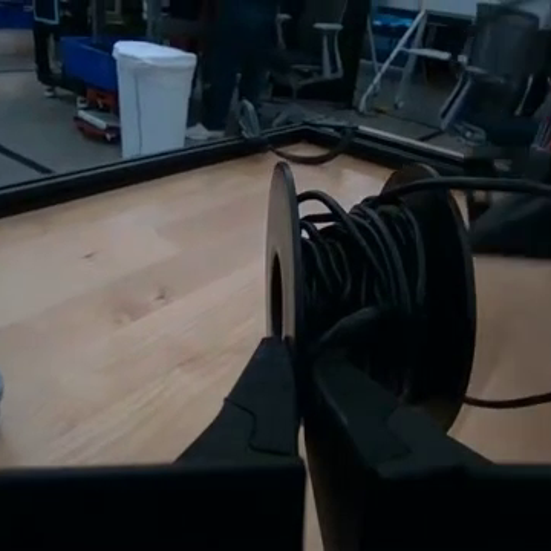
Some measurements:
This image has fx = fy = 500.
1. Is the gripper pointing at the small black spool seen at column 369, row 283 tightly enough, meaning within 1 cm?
No.
